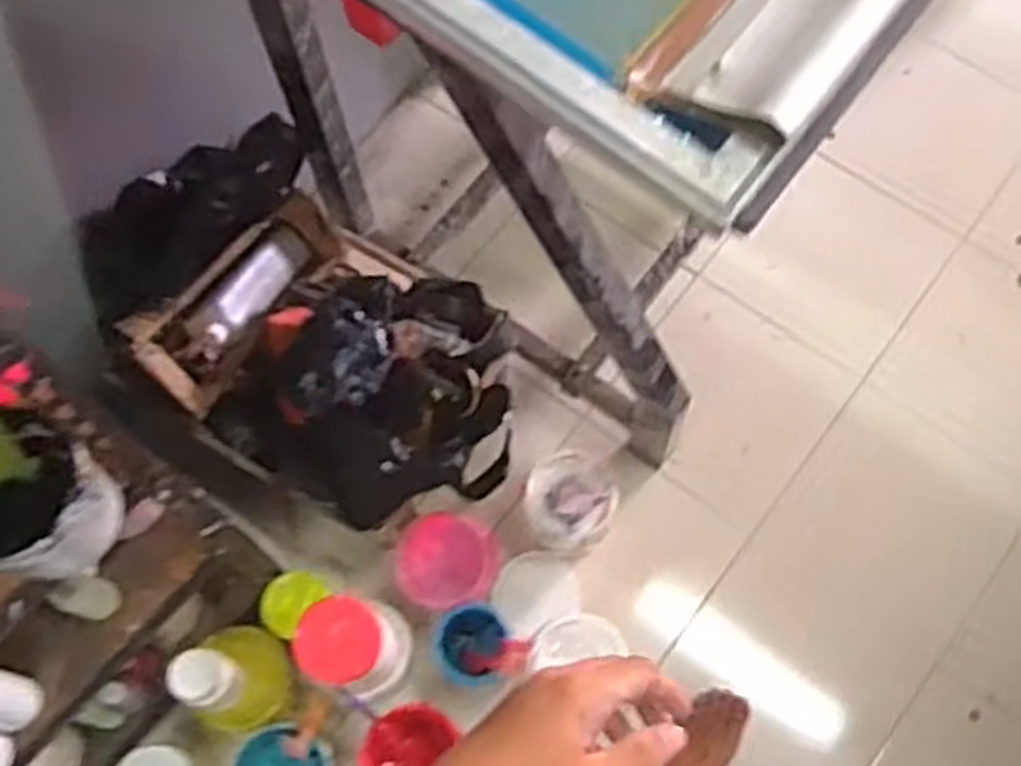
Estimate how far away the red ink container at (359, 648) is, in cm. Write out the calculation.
Edge pixels: (295, 629), (409, 663)
Real size ≈ 14.8 cm
Size in the image = √((409 - 295)² + (663 - 629)²) = 119 px
Focal length ≈ 1050 px
Depth = focal length × real size / size in the image = 1050 × 14.8 / 119 = 130.6 cm
